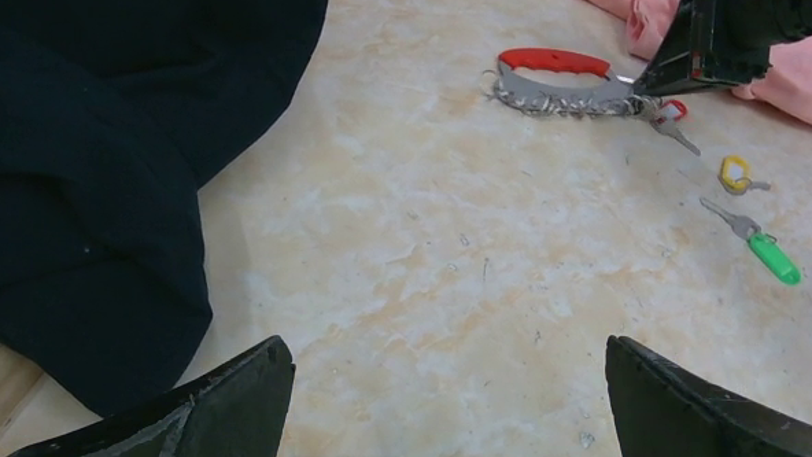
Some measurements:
What's the lateral misalignment of the curved red grip at column 531, row 58 relative to the jaws, in mm? Roughly is fine. Number only. Count right as positive.
Answer:
+75
How far forward is the green-tagged key, measured from the fingertips along where the gripper points, in mm? Roughly is fine. Number only.
Answer:
233
What's the range from the camera to the curved red grip at column 531, row 58, in mm? Roughly is fine. Number only.
Answer:
503
Determine the left-right offset of the green-tagged key from the fingertips. (in mm) Roughly is fine. Number only. Positive means right.
Answer:
+240
